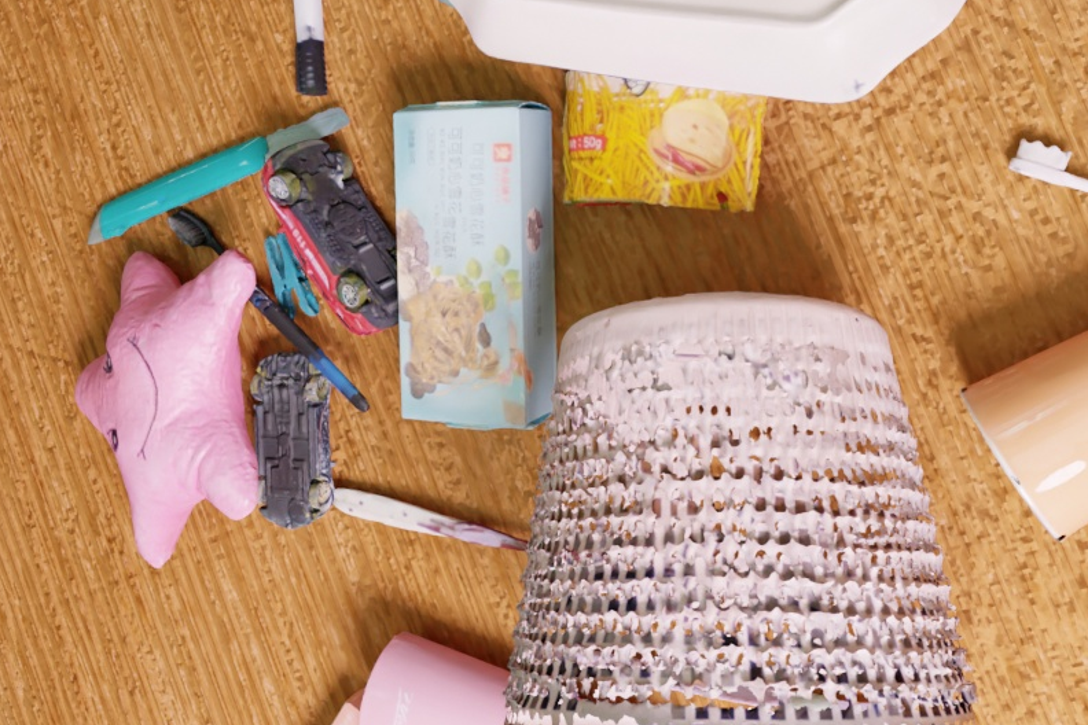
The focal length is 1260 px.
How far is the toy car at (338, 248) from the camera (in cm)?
72.0
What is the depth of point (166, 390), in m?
0.729
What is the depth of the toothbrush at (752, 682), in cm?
66.6
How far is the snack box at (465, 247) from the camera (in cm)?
68.6
